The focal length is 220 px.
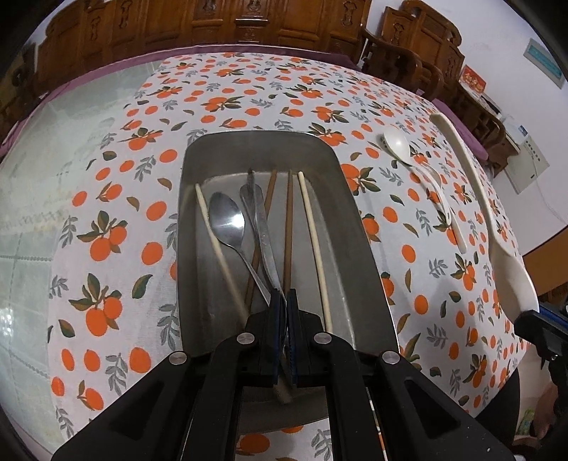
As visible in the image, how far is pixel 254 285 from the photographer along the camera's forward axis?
0.165 m

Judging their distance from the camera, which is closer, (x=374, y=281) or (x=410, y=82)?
(x=374, y=281)

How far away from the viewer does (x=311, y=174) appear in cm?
21.4

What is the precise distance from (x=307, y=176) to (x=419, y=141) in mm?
296

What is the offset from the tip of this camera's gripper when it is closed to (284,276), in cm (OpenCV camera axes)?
(0.1, -0.7, 4.3)

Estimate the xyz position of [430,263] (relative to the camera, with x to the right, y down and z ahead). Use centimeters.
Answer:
(17.0, 2.6, 21.1)

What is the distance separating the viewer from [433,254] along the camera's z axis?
0.217 metres

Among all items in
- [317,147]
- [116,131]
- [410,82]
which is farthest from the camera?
[410,82]

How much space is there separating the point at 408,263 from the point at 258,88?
0.346 m

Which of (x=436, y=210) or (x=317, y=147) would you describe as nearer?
(x=317, y=147)

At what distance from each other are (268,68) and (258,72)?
1.65 inches

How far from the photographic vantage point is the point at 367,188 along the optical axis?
9.35 inches

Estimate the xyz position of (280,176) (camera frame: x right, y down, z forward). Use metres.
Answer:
(-0.003, -0.066, 0.216)

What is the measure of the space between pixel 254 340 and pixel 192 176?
15.0 cm

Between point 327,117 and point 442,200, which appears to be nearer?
point 442,200

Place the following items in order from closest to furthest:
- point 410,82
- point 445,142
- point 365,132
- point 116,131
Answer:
point 116,131 → point 365,132 → point 445,142 → point 410,82

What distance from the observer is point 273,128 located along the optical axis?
0.254m

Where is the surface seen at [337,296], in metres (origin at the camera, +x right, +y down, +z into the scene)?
(0.045, 0.046, 0.174)

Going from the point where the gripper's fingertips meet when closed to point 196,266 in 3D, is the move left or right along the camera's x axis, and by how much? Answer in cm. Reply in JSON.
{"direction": "left", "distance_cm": 6.8}

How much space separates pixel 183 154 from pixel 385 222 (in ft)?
0.775

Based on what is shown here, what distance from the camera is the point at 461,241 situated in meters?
0.231

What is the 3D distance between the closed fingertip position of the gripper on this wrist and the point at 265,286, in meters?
0.038

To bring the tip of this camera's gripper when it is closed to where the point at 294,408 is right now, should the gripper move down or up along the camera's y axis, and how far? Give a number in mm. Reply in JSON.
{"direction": "down", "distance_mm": 81}

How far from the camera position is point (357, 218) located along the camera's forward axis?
0.156 metres

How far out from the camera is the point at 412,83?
0.522 m

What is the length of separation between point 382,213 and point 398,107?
0.365 meters

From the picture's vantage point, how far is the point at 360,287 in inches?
6.21
